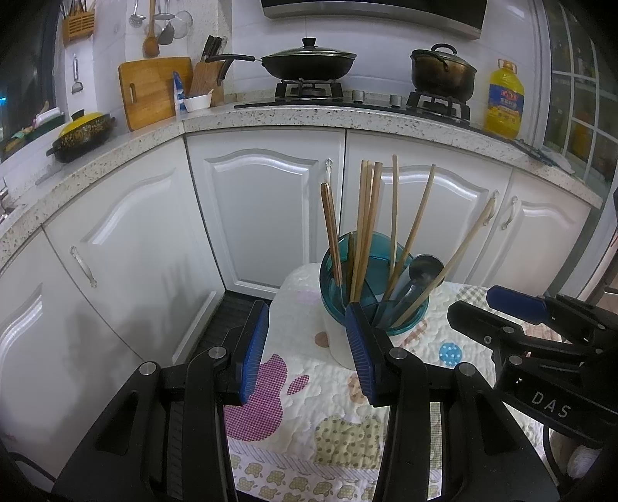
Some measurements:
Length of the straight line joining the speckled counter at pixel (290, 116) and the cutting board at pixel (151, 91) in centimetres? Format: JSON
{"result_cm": 63.6}
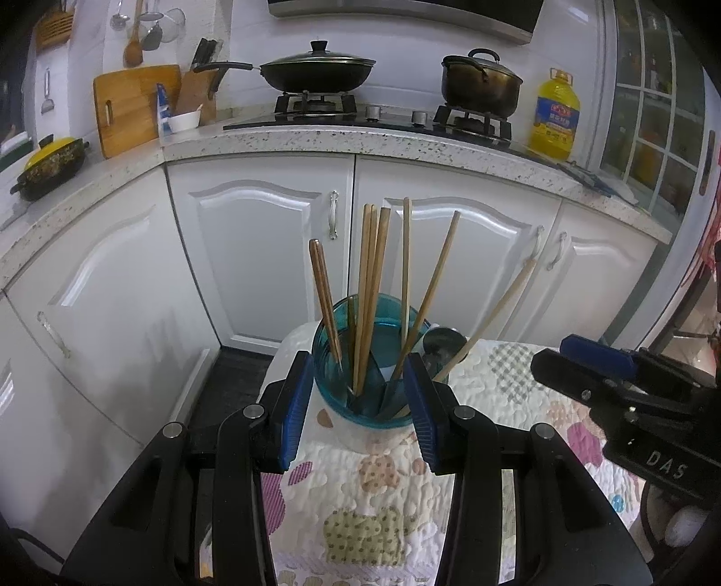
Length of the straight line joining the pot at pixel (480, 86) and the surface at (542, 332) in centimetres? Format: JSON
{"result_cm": 70.7}
